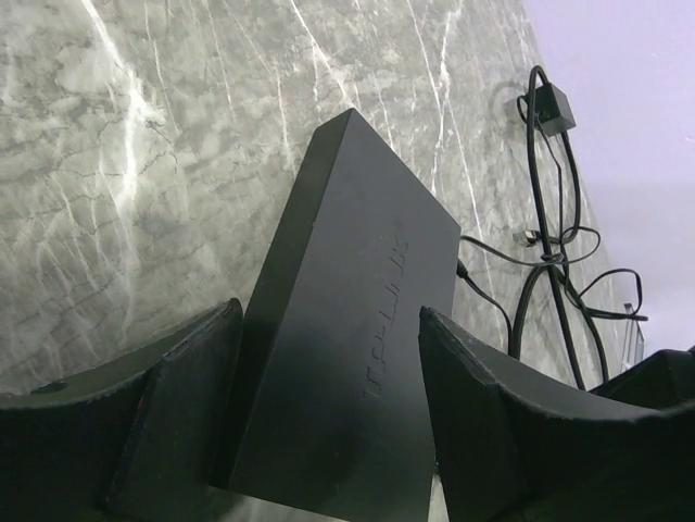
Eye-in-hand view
does the camera sit more than 8 cm from point 403,260 -> Yes.
Point 403,291 vs point 287,393, which is nearer the lens? -> Point 287,393 is closest.
Is it point 335,251 or point 485,282 that's farther from the camera? -> Looks like point 485,282.
Need depth of point 194,244 from the camera. [centimetres] -> Roughly 14.9 cm from the viewpoint.
How far from the camera would you say point 375,348 is? [centimetres] -> 16.6 cm, roughly.
what's the real distance point 375,348 to point 287,393
[centimetres] -> Close to 4.6 cm.
I want to know how far point 485,282 is from point 403,260. [centimetres] -> Roughly 14.7 cm.
